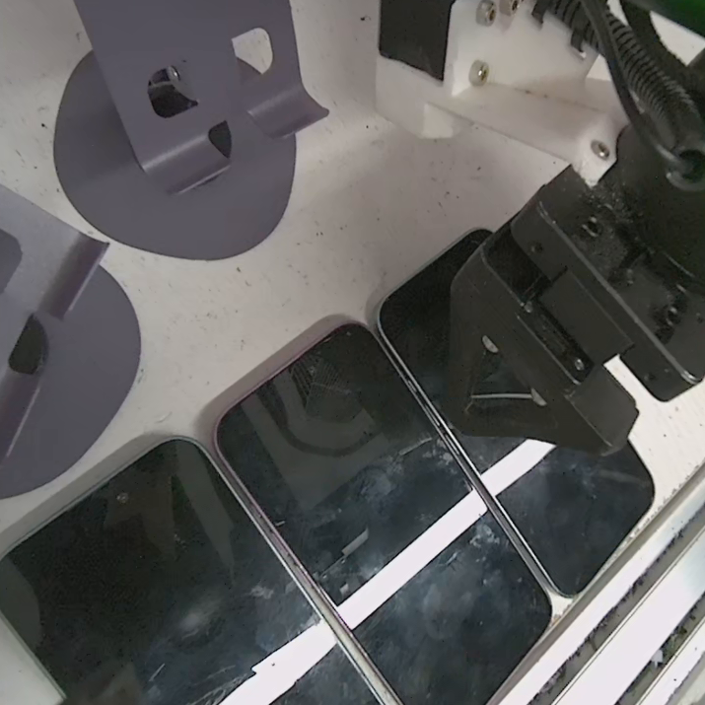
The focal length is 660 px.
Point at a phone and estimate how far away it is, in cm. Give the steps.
Position in the image: (336, 450)
Endpoints: (279, 371), (505, 679)
Apparent size = sqrt((505 - 279)^2 + (679 - 371)^2) = 382 px
True size ≈ 14.7 cm
Depth = focal length * true size / apparent size = 660 * 14.7 / 382 = 25.4 cm
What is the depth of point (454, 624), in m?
0.266
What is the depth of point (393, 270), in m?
0.285
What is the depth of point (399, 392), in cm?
27.3
